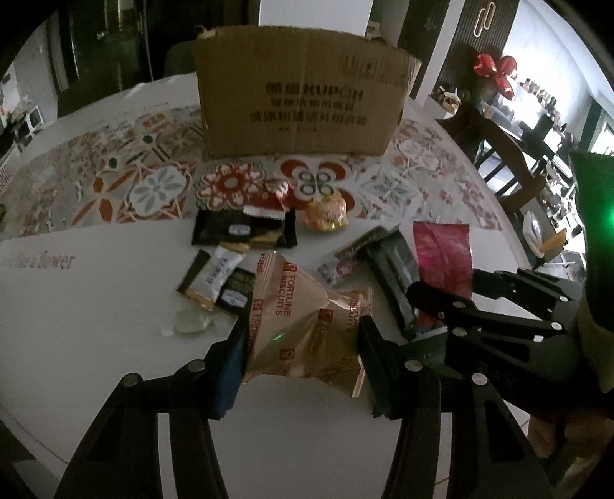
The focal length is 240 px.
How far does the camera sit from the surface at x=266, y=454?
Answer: 4.6 inches
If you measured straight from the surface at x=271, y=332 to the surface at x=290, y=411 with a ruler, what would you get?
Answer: 3.0 inches
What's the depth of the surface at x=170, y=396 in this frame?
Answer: 2.2 inches
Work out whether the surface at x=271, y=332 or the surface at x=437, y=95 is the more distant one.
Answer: The surface at x=437, y=95
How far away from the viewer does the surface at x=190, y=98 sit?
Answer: 13.9 inches
